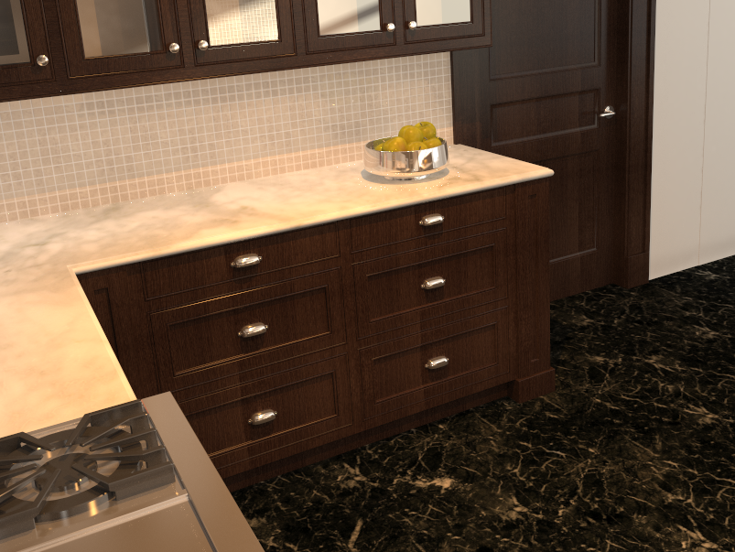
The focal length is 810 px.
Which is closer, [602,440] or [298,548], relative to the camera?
[298,548]

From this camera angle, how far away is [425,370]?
2.96 m

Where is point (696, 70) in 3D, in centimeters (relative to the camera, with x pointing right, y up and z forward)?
(167, 104, 398)

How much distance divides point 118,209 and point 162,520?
1.80 m

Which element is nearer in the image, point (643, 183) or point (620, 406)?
point (620, 406)

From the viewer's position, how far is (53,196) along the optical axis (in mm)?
2769

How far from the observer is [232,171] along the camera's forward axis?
3031mm

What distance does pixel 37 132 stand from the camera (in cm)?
268

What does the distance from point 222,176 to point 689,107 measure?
246 centimetres

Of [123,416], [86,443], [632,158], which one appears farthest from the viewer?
[632,158]

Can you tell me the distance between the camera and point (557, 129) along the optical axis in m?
3.80

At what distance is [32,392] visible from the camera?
5.15 ft

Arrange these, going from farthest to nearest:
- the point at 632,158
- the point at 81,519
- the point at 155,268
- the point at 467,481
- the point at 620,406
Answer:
1. the point at 632,158
2. the point at 620,406
3. the point at 467,481
4. the point at 155,268
5. the point at 81,519

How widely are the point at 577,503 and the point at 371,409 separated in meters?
0.75

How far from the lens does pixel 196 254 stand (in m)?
2.43

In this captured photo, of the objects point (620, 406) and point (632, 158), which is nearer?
point (620, 406)

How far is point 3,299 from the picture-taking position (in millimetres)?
2040

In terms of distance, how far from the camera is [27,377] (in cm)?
163

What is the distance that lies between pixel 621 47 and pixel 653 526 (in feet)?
7.50

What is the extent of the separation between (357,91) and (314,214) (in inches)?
32.1

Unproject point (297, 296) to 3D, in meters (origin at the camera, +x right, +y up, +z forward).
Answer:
(-0.22, -0.06, 2.64)

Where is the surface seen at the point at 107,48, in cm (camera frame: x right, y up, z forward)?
(-79, 69, 243)

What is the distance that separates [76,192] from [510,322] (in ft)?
5.36
